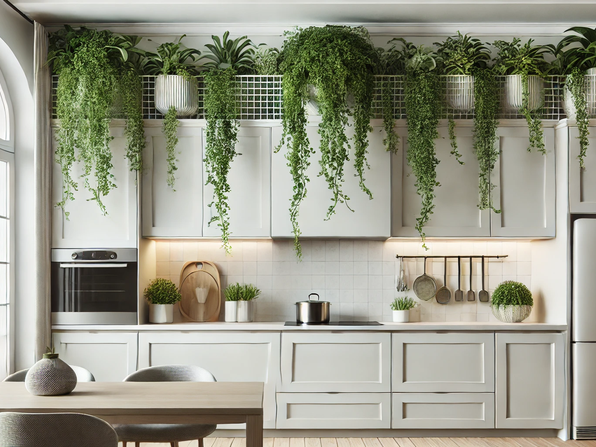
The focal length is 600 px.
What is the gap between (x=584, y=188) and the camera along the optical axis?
151 inches

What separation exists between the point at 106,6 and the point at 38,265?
5.50 ft

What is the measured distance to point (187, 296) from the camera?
4.21m

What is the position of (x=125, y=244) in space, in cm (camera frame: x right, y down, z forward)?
(-110, 14, 381)

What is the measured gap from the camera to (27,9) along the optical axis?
371 centimetres

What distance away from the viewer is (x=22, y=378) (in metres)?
2.70

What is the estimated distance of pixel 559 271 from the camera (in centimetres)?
388

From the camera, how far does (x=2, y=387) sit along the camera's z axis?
2394mm

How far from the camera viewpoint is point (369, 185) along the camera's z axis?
3.88 m

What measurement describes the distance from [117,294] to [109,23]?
1855 millimetres

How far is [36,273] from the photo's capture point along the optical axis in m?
3.66

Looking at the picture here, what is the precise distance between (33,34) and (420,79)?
254 cm

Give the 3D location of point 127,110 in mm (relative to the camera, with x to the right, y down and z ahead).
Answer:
(-1065, -706, 3720)

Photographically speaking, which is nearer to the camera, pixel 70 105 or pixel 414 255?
pixel 70 105

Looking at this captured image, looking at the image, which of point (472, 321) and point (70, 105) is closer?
point (70, 105)

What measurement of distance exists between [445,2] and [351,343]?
2.21 meters

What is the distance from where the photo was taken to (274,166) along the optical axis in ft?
12.7

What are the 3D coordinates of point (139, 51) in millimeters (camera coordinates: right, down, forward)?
(-1008, -1092, 3797)

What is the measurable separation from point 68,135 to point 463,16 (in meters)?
2.67

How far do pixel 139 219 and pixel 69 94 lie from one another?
0.87 m
